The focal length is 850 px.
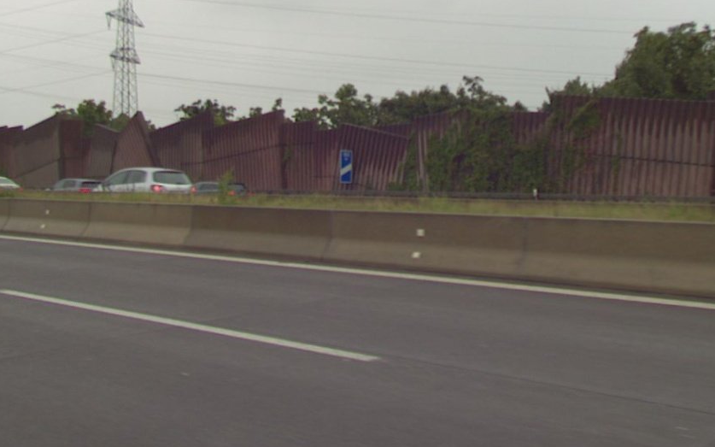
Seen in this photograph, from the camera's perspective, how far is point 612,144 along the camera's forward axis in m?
32.5

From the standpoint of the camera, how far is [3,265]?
1352 centimetres

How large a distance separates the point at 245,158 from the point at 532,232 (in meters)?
36.1

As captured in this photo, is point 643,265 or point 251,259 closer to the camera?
point 643,265

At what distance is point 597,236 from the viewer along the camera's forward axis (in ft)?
34.8

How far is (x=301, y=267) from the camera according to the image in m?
12.9

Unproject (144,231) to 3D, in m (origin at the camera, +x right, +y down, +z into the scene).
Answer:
(-4.16, 0.13, 16.71)

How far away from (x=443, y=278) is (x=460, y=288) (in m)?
1.21

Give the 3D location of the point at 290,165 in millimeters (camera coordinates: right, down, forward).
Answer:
(-3541, -2949, 44315)

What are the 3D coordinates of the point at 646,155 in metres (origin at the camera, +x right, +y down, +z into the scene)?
(10.75, -2.47, 31.73)

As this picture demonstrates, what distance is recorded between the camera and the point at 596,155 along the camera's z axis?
32995mm

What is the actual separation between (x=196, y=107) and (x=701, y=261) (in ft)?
169

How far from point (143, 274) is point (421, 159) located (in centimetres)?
2715

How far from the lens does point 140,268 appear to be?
42.3 feet

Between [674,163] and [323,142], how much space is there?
17.8 m

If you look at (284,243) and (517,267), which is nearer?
(517,267)

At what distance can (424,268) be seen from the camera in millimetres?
12161

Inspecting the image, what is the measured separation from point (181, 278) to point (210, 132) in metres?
37.4

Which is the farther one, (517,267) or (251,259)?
(251,259)

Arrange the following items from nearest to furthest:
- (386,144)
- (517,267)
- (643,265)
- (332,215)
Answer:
(643,265) < (517,267) < (332,215) < (386,144)

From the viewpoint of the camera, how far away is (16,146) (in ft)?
207

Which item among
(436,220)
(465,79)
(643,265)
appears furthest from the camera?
(465,79)

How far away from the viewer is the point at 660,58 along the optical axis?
118ft
